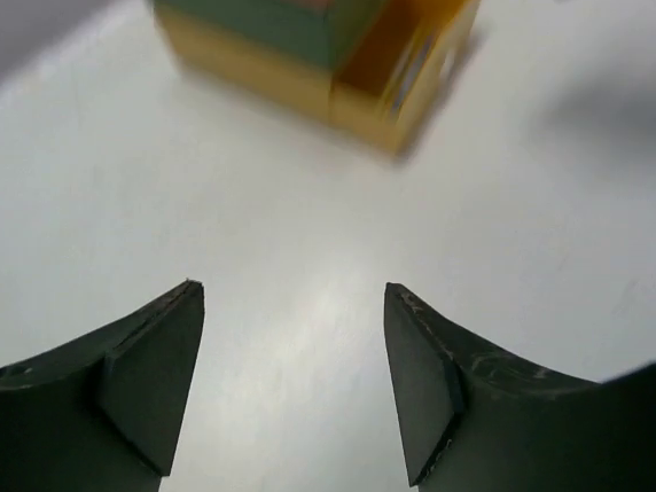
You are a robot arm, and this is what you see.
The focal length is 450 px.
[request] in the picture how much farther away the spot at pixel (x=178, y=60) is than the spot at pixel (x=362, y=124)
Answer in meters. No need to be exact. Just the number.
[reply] 0.08
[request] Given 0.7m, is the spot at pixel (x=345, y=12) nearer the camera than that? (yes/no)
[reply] yes
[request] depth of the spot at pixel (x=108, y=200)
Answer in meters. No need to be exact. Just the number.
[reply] 0.43
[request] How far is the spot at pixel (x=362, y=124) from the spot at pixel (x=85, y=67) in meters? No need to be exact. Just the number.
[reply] 0.34
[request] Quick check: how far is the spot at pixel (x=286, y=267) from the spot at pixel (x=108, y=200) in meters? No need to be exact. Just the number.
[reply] 0.19
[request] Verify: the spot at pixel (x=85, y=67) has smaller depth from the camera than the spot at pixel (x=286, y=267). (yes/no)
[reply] no
